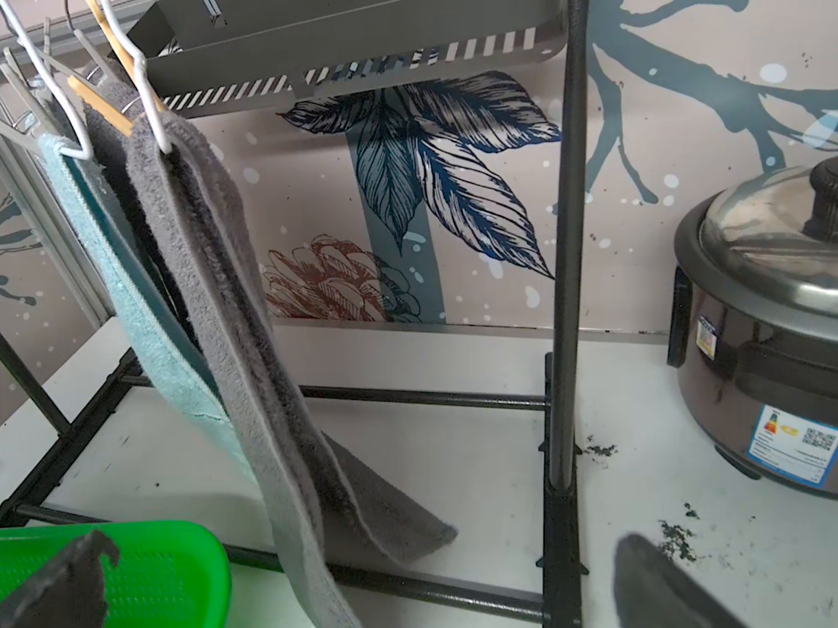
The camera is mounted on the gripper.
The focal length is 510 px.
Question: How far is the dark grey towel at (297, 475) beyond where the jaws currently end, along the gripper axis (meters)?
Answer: 0.117 m.

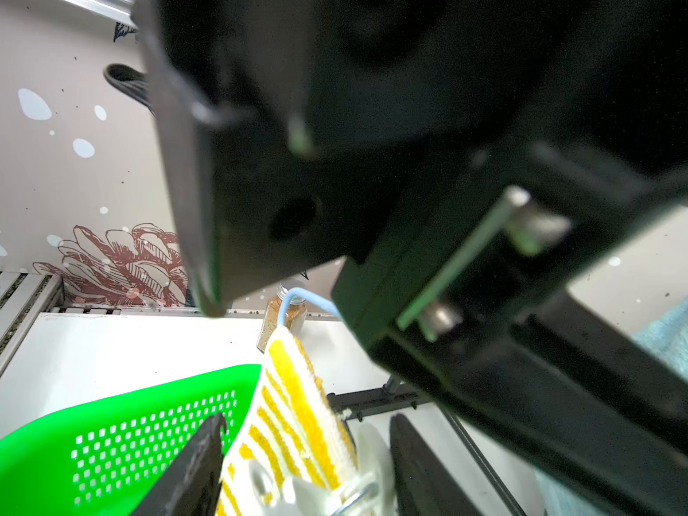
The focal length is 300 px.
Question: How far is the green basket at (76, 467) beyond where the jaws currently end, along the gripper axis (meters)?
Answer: 0.078 m.

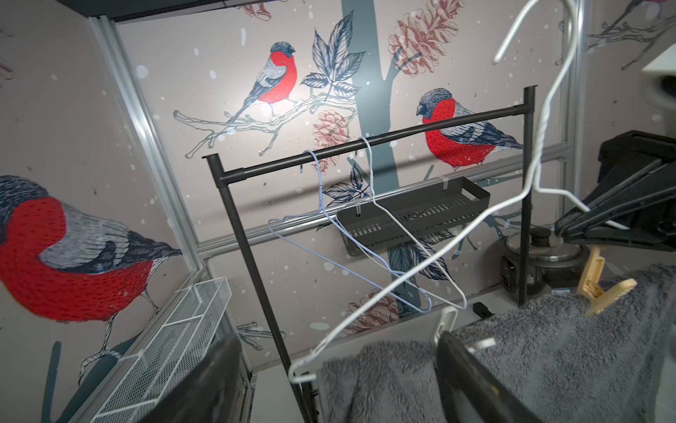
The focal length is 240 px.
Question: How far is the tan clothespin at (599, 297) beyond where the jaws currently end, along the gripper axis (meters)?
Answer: 0.093 m.

